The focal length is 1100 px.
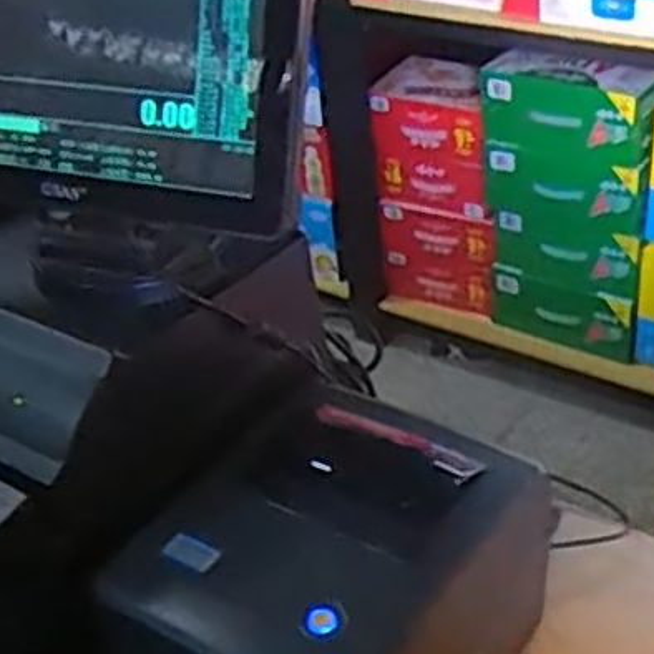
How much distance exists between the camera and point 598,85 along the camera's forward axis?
6.354 feet

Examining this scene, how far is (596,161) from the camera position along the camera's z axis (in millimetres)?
1995

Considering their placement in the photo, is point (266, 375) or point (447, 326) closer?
point (266, 375)

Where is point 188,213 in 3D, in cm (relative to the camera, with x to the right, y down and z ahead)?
(-8.1, -6.7, 64.9)

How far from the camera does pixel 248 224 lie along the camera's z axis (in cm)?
63.5

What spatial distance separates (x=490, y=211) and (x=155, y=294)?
160.4 centimetres

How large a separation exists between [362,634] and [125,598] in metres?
0.140

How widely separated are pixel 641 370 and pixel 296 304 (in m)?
1.508

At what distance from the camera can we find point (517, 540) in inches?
26.86

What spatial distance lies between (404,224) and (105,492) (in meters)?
1.717

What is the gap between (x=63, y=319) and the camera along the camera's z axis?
2.308ft

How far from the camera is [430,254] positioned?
232.3cm

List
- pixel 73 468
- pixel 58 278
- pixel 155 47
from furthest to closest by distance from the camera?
1. pixel 155 47
2. pixel 58 278
3. pixel 73 468

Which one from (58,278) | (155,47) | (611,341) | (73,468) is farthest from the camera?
(155,47)

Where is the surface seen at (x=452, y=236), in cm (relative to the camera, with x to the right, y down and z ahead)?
(26.2, -18.9, 228.1)

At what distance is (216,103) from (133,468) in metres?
0.221

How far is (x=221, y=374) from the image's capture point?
712mm

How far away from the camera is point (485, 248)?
2.267 m

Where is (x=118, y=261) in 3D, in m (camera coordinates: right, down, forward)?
(-0.132, -0.041, 0.701)

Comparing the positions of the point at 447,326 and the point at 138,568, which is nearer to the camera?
the point at 138,568

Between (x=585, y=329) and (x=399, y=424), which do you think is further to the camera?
(x=585, y=329)

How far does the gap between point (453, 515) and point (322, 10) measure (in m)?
1.644

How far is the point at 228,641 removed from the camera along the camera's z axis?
0.600m
